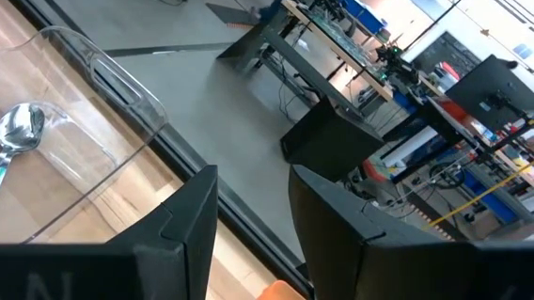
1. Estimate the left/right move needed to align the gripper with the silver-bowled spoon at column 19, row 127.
left 23.7 centimetres
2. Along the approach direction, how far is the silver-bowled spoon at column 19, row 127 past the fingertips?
20.7 centimetres
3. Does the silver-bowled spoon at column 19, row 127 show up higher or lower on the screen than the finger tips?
higher
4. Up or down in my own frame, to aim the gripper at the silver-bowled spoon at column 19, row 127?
down
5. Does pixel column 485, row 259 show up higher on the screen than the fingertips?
no
